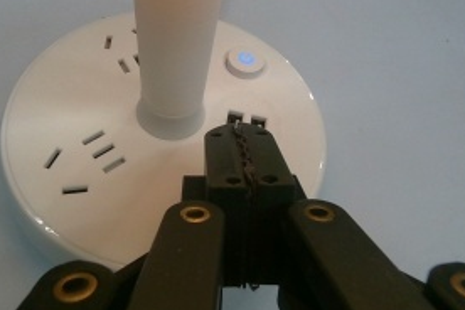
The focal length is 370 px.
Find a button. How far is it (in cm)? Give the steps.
Location: (243, 59)
Endpoints: (226, 62), (263, 62)
Size in the image = 263 − 226 = 37 px
True size ≈ 1.5 cm
Depth = focal length × true size ÷ size in the image = 370 × 1.5 ÷ 37 = 15.0 cm
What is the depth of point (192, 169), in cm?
11.9
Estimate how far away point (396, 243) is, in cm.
14.6
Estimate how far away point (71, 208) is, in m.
0.108
